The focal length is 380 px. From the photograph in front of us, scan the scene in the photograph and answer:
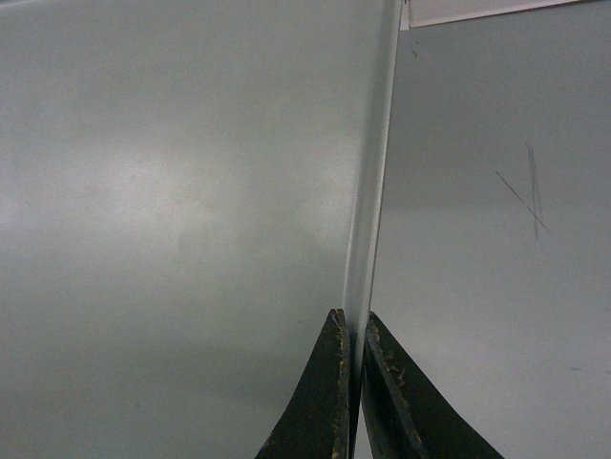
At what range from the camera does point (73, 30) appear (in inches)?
6.50

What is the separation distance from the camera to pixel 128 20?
0.516 ft

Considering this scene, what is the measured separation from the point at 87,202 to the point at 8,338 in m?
0.06

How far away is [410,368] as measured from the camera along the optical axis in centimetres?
7.6

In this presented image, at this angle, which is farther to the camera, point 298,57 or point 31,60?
point 31,60

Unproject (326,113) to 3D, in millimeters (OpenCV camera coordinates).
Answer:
(4, -40, 123)

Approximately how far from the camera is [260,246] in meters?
0.12

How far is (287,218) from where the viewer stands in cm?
11.7

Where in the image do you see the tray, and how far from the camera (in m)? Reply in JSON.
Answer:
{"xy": [191, 192], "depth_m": 0.128}

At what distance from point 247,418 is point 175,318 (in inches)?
1.47

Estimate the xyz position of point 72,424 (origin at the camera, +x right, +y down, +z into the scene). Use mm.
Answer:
(-77, 60, 121)

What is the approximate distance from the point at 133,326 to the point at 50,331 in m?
0.04

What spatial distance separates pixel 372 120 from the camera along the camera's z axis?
127 millimetres

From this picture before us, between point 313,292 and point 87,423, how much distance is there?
3.31 inches

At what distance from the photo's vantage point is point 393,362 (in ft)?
0.25

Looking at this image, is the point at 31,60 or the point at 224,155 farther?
the point at 31,60

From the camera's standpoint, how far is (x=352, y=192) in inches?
4.47

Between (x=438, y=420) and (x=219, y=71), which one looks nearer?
(x=438, y=420)
